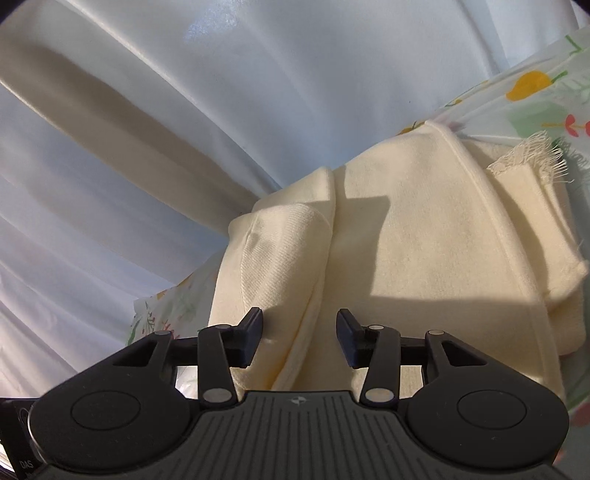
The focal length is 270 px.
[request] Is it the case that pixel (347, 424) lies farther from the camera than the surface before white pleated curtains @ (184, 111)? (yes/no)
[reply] No
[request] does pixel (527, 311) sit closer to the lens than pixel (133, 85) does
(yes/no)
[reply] Yes
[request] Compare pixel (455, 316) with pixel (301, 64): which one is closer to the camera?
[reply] pixel (455, 316)
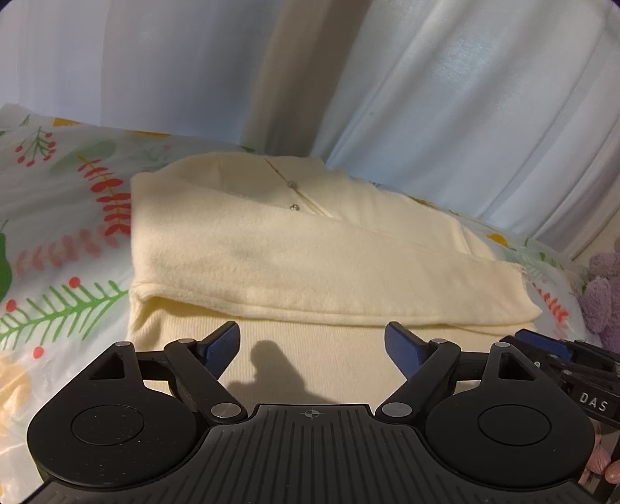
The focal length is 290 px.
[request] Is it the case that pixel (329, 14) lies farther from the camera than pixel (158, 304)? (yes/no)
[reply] Yes
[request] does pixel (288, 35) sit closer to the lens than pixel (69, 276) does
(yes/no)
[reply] No
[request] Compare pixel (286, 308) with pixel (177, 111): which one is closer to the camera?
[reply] pixel (286, 308)
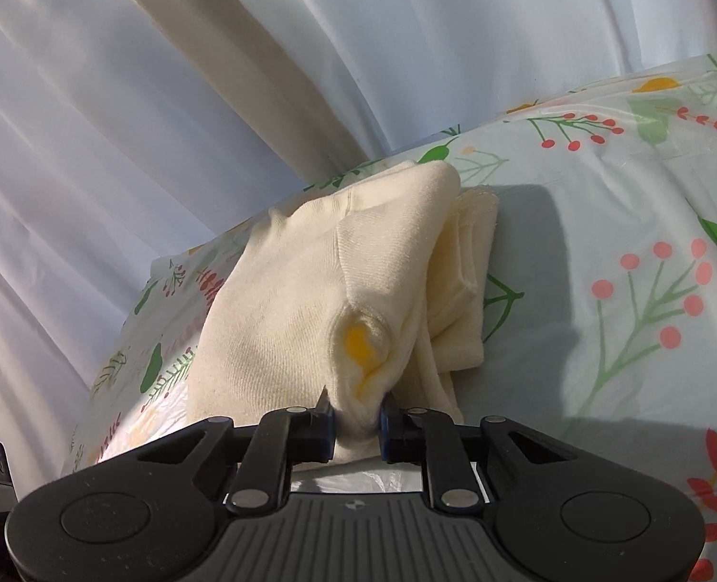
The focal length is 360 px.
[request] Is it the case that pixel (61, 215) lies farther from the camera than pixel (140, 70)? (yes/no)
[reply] Yes
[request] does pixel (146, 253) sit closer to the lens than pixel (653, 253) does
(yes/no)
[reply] No
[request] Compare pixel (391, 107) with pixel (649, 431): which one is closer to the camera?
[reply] pixel (649, 431)
